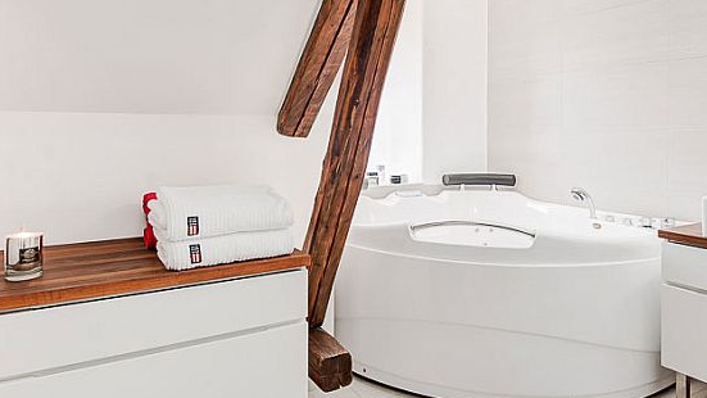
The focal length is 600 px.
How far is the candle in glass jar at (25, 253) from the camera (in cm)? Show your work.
Edges: (22, 231), (22, 281)
Actual size: about 13.4 cm
Apparent size = 281 - 231 = 50 px
Depth = focal length * actual size / apparent size = 600 * 13.4 / 50 = 160.8 cm
